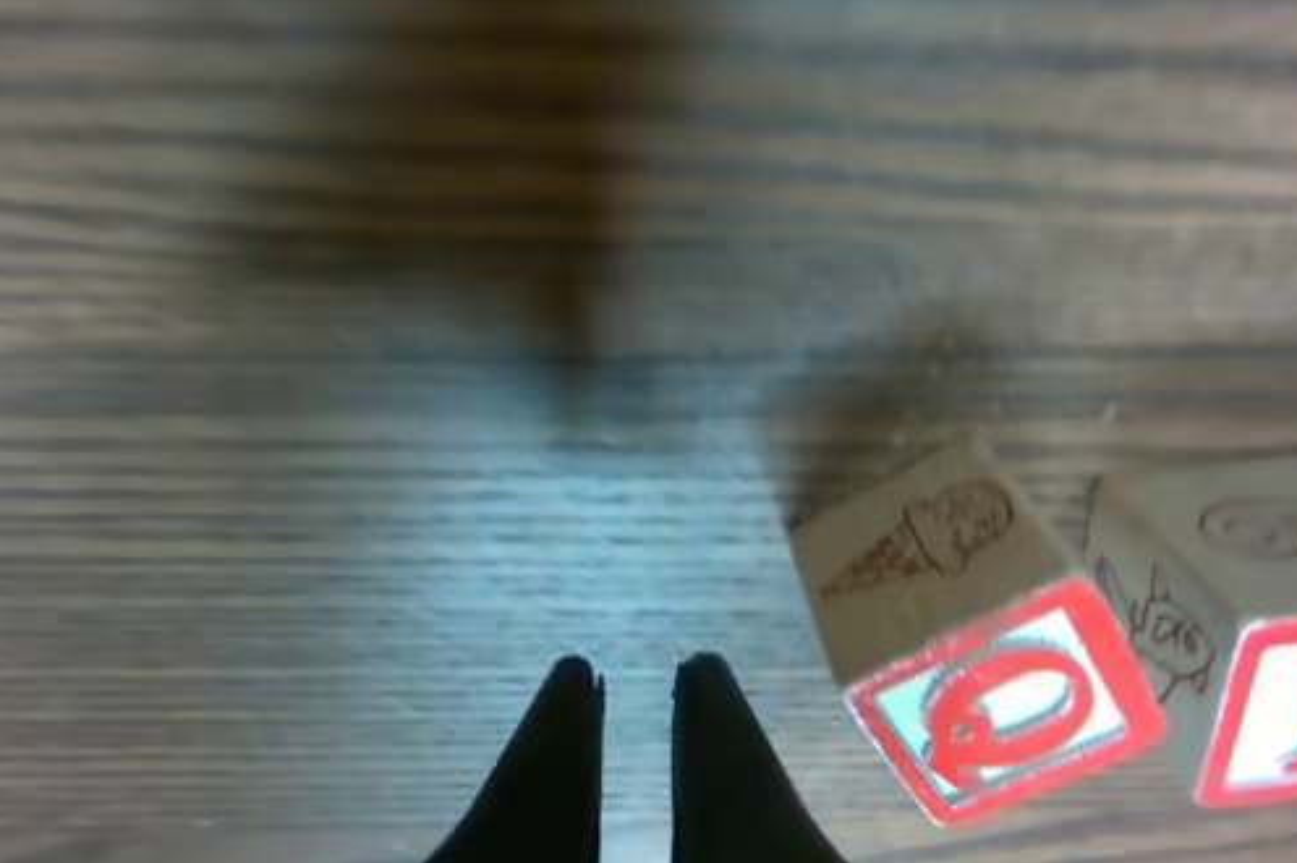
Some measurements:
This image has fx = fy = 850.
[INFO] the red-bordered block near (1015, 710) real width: 29 millimeters.
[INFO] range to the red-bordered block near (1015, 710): 96 millimeters.
